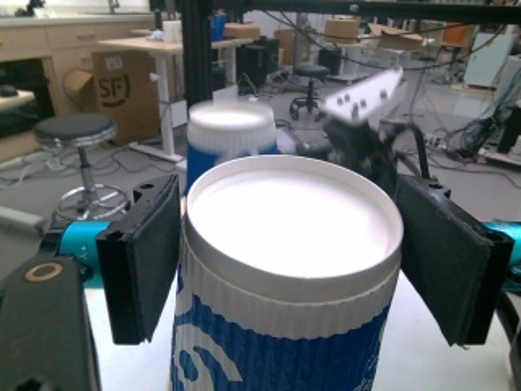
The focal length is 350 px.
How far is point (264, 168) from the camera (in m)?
0.120
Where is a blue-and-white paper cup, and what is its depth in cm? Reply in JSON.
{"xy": [290, 264], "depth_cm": 7.6}
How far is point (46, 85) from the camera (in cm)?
239.6
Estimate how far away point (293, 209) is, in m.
0.097
